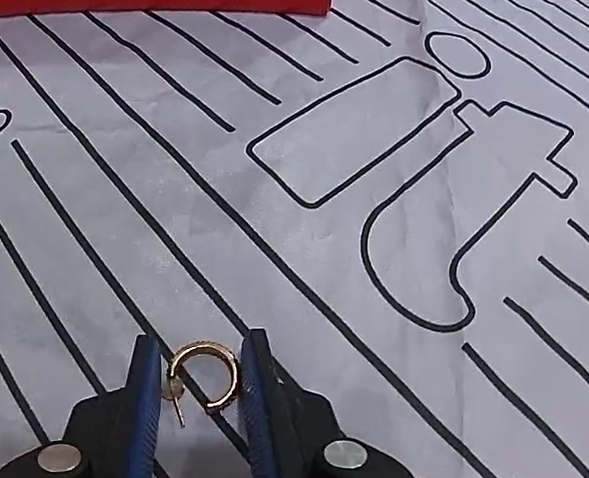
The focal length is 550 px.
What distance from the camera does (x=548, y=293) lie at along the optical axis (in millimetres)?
139

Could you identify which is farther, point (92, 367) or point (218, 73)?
point (218, 73)

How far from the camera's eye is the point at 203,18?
19.8cm

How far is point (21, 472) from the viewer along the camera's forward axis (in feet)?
0.222

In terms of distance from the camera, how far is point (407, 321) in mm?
135

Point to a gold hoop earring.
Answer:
(204, 374)

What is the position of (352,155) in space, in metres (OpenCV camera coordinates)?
(0.018, -0.025, 0.162)

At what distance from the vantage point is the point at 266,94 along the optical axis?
0.175m

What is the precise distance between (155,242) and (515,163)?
113mm

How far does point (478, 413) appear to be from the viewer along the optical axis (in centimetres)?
12.2

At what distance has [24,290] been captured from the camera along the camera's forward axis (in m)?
0.134

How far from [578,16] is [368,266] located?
17.5cm

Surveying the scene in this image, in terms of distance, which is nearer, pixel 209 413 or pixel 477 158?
pixel 209 413

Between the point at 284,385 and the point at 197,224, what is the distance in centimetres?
6.2

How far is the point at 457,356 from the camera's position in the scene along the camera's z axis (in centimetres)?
13.0

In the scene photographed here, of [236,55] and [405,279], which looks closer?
[405,279]

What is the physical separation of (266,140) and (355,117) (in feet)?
0.099

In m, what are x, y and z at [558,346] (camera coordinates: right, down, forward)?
(0.071, 0.028, 0.131)
